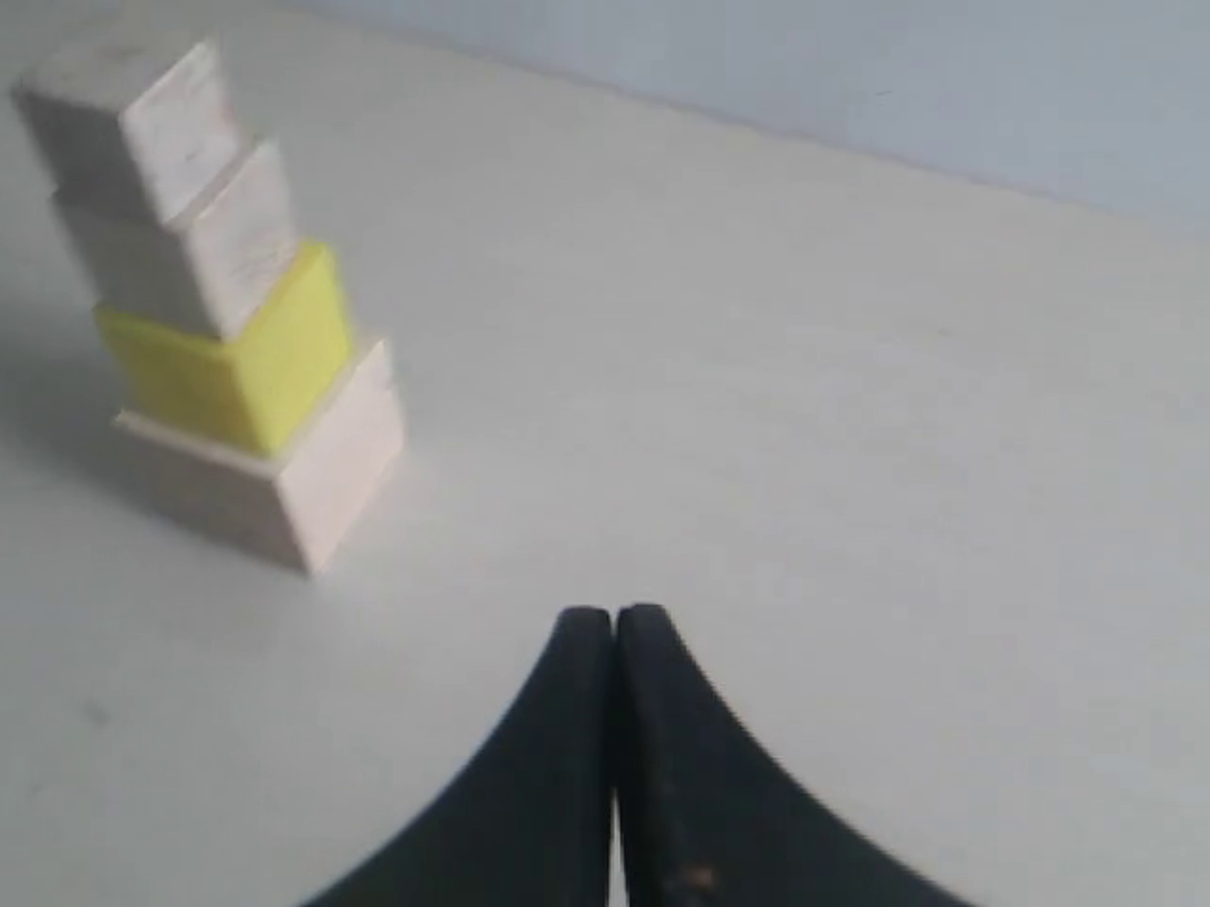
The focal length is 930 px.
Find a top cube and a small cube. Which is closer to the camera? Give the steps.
Top cube: pixel (127, 114), depth ≈ 25.8 cm
Small cube: pixel (284, 509), depth ≈ 38.3 cm
Comparison: 25.8 < 38.3
Closer: top cube
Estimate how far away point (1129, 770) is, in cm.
38.0
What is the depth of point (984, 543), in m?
0.444
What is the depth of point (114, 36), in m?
0.275
